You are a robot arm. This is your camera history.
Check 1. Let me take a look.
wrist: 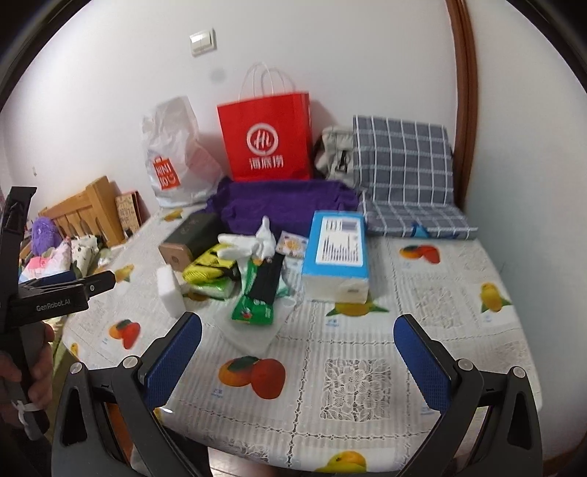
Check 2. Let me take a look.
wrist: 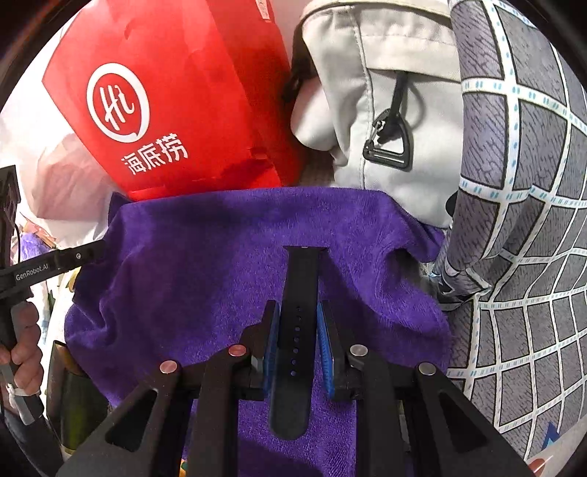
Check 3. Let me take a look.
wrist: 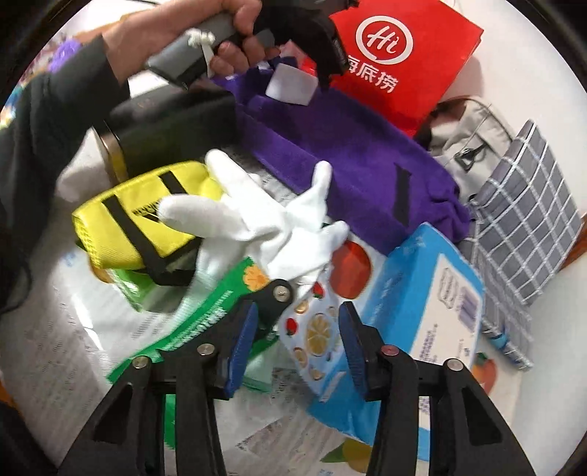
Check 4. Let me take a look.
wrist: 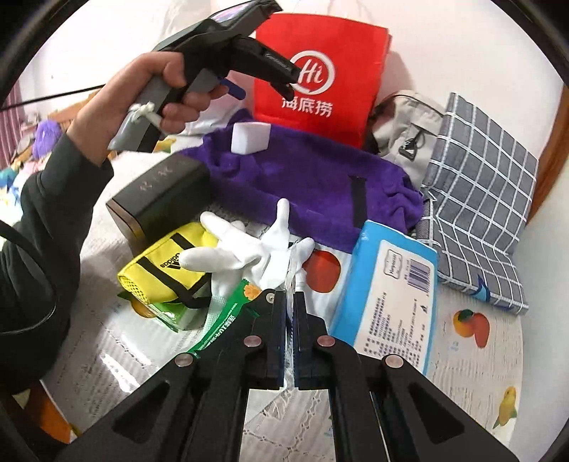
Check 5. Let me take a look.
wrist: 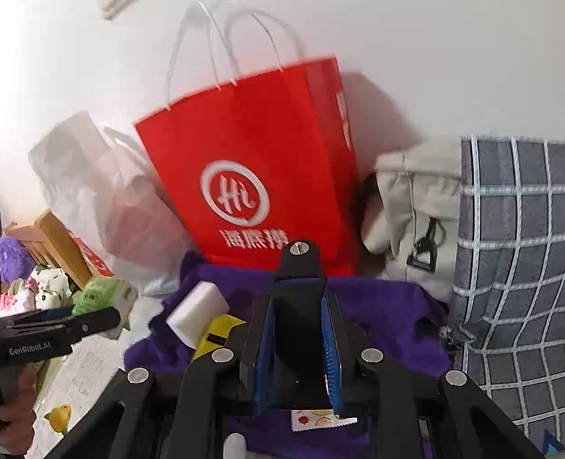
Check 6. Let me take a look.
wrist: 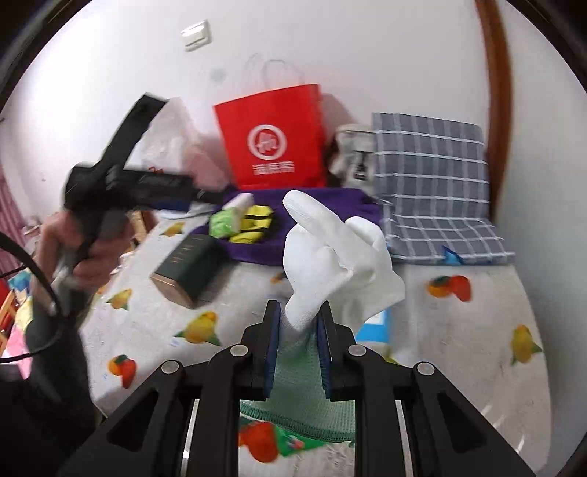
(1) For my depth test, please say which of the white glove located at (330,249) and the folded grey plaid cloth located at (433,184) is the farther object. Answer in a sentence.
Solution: When the white glove located at (330,249) and the folded grey plaid cloth located at (433,184) are compared by camera distance, the farther is the folded grey plaid cloth.
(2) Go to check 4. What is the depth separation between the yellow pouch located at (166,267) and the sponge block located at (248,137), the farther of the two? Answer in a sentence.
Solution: Along the optical axis, the sponge block located at (248,137) lies beyond the yellow pouch located at (166,267) by 5.2 inches.
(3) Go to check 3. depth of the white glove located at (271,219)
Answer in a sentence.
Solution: The white glove located at (271,219) lies at roughly 5.6 inches from the camera.
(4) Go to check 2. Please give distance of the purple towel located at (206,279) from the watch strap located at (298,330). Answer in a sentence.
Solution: The purple towel located at (206,279) and the watch strap located at (298,330) are 4.4 inches apart.
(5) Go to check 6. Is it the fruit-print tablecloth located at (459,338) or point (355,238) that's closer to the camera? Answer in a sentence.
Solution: Of the fruit-print tablecloth located at (459,338) and point (355,238), the one in front from the camera's view is point (355,238).
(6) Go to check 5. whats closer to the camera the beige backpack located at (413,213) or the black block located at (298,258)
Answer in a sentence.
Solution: When the beige backpack located at (413,213) and the black block located at (298,258) are compared by distance to the camera, the closer is the black block.
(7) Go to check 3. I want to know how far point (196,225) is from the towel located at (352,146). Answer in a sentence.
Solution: The straight-line distance between point (196,225) and the towel located at (352,146) is 9.3 inches.
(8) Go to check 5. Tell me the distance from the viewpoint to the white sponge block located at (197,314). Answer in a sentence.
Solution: The white sponge block located at (197,314) lies at roughly 12.7 inches from the camera.
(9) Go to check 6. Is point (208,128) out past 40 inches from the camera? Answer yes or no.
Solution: no
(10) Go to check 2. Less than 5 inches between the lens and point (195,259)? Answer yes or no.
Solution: no
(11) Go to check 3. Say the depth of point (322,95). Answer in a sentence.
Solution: The camera sees point (322,95) at a depth of 11.8 inches.
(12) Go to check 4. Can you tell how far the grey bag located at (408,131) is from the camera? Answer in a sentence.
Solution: Relative to the camera, the grey bag located at (408,131) sits at a depth of 12.3 inches.
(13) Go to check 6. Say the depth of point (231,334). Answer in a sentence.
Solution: Measured from the camera, point (231,334) is 11.7 inches away.
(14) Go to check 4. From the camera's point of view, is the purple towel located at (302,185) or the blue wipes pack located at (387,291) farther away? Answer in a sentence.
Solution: Depth comparison of the blue wipes pack located at (387,291) and the purple towel located at (302,185): the farther is the purple towel.
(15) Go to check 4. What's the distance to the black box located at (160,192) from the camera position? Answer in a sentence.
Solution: As far as I can tell, the black box located at (160,192) is 8.1 inches from the camera.
